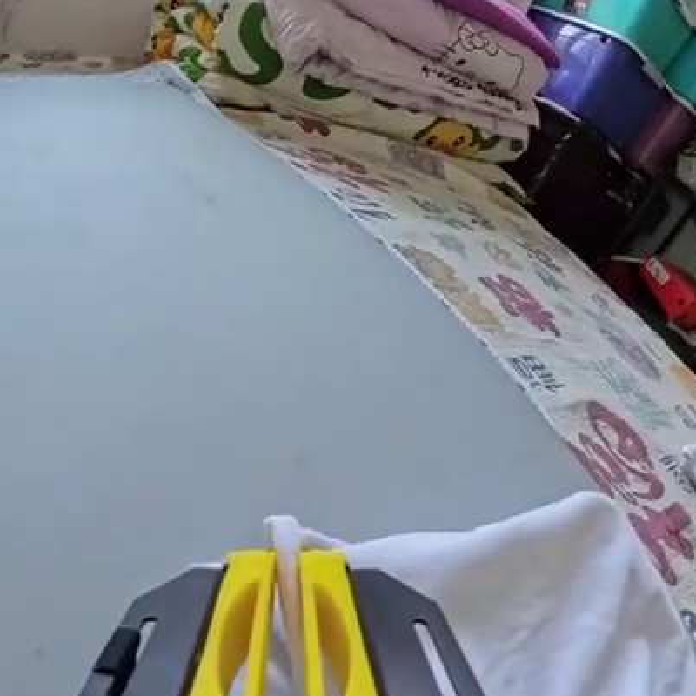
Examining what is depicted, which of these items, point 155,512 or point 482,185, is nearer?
point 155,512

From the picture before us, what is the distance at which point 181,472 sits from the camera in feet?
0.797

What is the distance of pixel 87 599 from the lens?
168 mm

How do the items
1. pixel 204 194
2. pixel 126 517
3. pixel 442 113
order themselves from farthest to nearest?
pixel 442 113 > pixel 204 194 > pixel 126 517

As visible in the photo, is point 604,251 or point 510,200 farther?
point 604,251

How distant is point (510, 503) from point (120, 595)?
10.59 inches

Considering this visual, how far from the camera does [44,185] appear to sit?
0.470m

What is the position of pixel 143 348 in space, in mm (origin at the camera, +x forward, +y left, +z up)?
(310, 132, 5)

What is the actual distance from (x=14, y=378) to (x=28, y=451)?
0.059 metres

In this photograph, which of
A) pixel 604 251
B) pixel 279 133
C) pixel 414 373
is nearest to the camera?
pixel 414 373

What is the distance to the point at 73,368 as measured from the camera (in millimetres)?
273

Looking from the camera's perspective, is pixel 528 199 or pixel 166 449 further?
pixel 528 199

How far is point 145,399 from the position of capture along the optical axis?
27.5cm

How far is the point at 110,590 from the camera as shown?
17.6 cm

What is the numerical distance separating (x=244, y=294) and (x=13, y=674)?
1.071ft

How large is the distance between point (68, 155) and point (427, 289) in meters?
0.465

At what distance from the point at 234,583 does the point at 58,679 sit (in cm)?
12.2

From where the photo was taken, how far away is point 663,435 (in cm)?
68.4

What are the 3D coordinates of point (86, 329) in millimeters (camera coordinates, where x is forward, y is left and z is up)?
(305, 171, 22)

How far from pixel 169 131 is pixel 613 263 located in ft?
6.082

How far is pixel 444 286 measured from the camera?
65.9cm

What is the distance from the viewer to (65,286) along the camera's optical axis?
1.106ft

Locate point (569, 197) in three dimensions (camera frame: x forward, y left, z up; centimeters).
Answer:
(182.8, -83.1, 62.1)
